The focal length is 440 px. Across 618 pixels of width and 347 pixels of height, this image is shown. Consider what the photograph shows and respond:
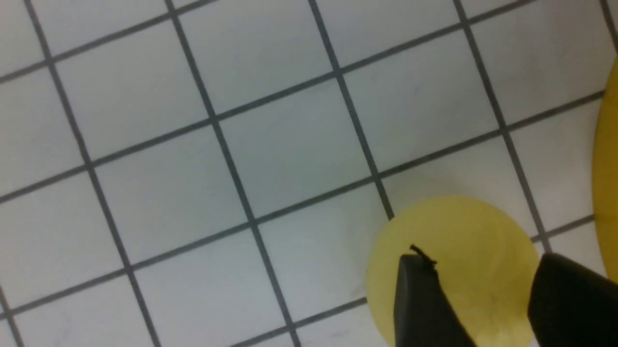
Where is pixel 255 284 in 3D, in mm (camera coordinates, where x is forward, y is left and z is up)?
(161, 21, -39)

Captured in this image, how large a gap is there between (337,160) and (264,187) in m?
0.028

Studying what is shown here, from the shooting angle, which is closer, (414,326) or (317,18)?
(414,326)

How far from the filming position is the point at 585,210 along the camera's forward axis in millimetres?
159

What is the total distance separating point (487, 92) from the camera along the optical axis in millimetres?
159

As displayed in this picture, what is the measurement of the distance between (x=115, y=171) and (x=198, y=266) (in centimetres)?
4.7

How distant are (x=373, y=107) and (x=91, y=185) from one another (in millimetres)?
108

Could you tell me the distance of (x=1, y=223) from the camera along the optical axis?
163 mm

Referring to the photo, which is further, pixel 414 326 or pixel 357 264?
pixel 357 264

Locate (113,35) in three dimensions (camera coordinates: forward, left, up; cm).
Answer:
(16.2, 7.3, 5.3)

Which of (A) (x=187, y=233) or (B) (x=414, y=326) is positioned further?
(A) (x=187, y=233)

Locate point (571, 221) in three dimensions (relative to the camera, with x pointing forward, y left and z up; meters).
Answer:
(0.159, -0.094, -0.015)

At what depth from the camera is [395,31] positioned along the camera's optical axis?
0.523 feet

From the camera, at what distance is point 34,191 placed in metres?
0.163

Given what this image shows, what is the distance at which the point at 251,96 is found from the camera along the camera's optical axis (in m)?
0.161

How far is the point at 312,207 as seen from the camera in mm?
161

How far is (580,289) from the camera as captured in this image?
9.7 cm

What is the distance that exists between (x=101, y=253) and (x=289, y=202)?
0.072 m

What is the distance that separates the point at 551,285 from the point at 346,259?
72 millimetres

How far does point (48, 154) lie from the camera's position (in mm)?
162

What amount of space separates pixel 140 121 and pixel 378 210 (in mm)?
94
